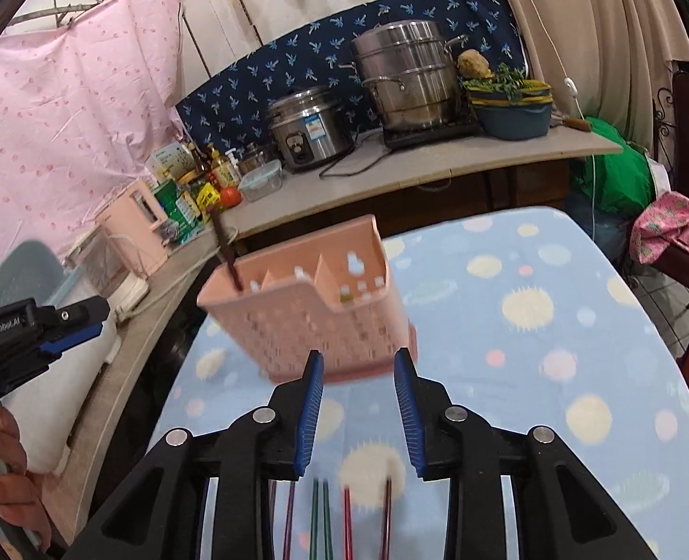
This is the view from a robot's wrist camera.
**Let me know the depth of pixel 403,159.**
71.0 cm

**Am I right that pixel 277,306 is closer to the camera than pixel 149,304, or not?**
Yes

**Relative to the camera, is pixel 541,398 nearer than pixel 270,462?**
No

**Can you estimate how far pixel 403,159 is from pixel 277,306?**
61.0 cm

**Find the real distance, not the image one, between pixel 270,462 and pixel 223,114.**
135.7 cm

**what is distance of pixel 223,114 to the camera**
105.9 cm

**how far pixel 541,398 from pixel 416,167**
57.0 cm

